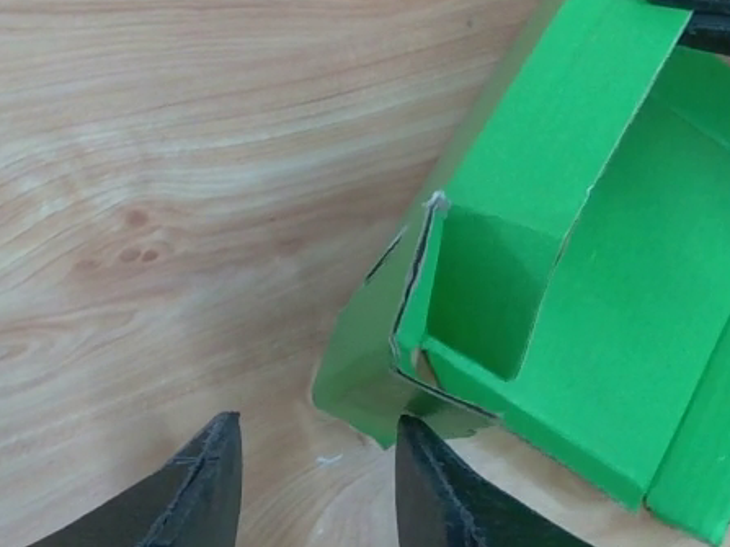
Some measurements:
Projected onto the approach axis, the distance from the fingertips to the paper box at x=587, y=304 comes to 5.9 centimeters.
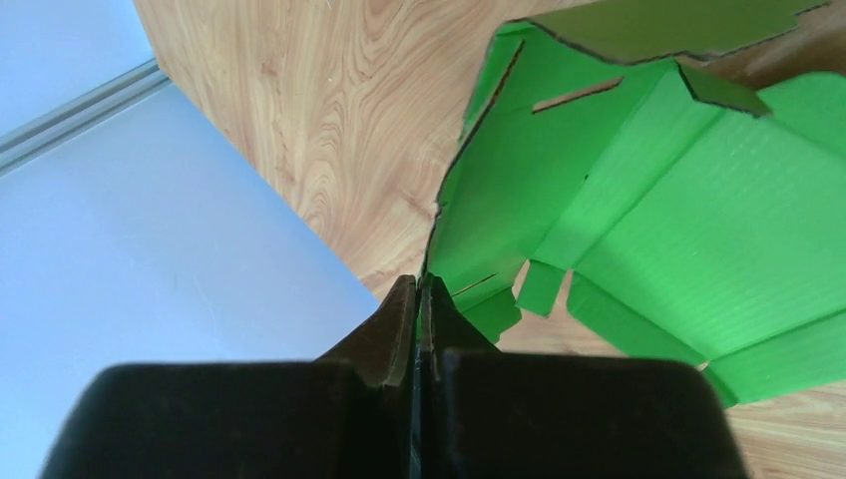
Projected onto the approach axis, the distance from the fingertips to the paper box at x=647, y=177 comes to 4.6 centimeters.
